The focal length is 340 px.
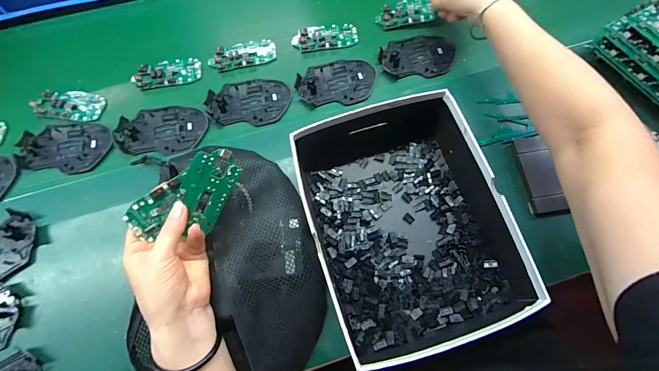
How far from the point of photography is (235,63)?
20.35 inches

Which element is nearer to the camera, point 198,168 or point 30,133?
point 198,168

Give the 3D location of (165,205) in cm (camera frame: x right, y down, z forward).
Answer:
(-16.5, 2.0, 36.2)

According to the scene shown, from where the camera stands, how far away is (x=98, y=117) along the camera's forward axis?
1.639ft

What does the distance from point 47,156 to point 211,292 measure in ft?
1.04

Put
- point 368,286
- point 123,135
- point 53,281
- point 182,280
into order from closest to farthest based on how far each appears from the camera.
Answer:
point 182,280 < point 368,286 < point 53,281 < point 123,135

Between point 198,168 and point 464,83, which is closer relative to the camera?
point 198,168

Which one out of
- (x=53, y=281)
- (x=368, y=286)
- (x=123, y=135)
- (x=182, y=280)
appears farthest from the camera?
(x=123, y=135)

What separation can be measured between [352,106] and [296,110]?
0.263ft

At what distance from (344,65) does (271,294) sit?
33.4cm

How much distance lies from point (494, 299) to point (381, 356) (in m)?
0.14

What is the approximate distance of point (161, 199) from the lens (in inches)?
14.20

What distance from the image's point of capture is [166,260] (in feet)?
1.08

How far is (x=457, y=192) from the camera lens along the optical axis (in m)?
0.43

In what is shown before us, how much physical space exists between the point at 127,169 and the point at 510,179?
500mm

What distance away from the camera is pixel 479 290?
371 millimetres

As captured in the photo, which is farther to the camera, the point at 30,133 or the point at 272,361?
the point at 30,133

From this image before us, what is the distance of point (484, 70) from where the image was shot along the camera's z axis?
1.585 feet

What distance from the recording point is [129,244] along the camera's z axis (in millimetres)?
353

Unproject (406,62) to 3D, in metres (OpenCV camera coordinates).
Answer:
(0.116, -0.185, 0.505)

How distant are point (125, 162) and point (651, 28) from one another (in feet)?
2.35

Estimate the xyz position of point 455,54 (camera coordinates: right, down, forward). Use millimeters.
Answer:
(192, -197, 504)

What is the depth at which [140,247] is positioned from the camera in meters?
0.35
